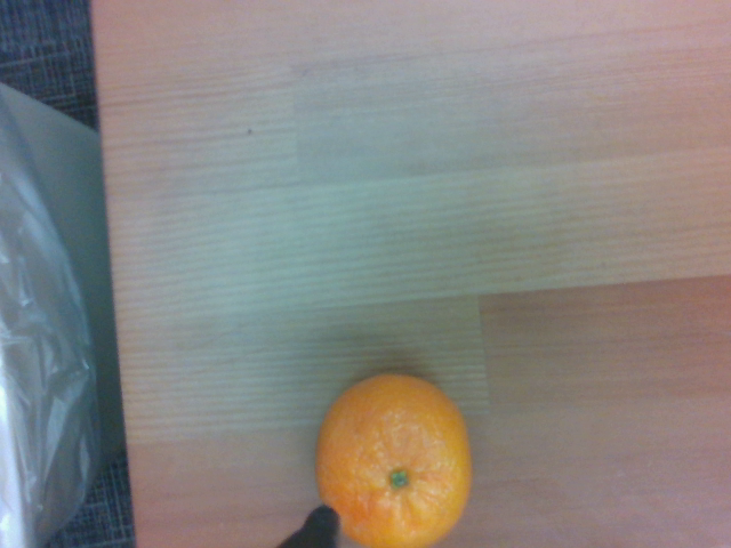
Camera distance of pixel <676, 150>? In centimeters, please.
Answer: 26.8 cm
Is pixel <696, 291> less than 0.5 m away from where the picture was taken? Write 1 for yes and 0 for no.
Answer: 1
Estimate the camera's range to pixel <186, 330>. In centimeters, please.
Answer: 26.5 cm
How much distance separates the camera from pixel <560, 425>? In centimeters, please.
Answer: 26.3 cm
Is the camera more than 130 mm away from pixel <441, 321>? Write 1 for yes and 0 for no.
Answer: 1
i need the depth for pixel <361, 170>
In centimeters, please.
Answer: 26.8 cm
